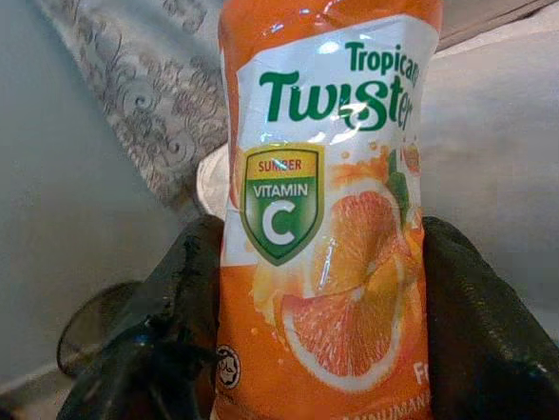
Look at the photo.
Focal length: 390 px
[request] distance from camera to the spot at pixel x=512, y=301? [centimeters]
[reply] about 6.5 cm
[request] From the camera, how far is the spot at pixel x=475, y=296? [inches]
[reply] about 2.6 in
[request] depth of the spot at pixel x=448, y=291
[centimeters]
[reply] about 7.1 cm
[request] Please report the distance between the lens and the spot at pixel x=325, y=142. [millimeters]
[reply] about 70 mm
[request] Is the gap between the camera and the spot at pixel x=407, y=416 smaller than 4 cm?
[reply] no
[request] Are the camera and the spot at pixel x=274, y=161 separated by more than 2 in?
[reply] yes
